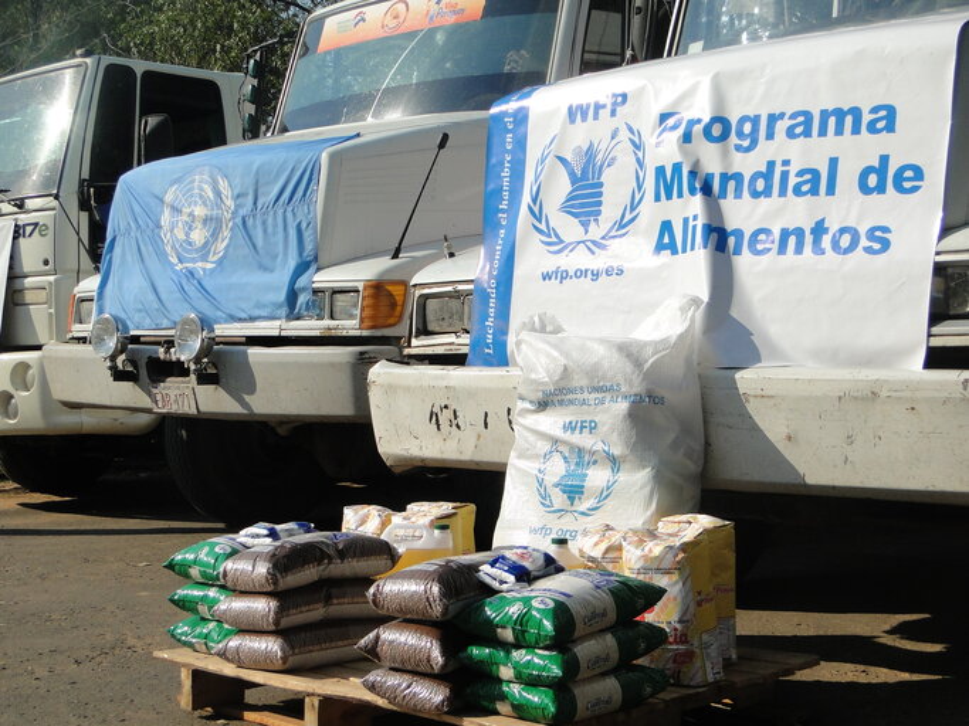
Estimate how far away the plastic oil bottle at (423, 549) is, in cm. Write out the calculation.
Opposite edges: (382, 574), (454, 552)
Actual size: about 22.7 cm
Size in pixels = sqrt((454 - 382)^2 + (574 - 552)^2) = 75 px
Focal length: about 1400 px
Depth = focal length * actual size / size in pixels = 1400 * 22.7 / 75 = 423.7 cm
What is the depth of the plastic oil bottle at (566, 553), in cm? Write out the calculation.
Opposite edges: (553, 537), (577, 569)
Actual size: about 11.7 cm
Size in pixels = sqrt((577 - 553)^2 + (569 - 537)^2) = 40 px
Depth = focal length * actual size / size in pixels = 1400 * 11.7 / 40 = 409.5 cm
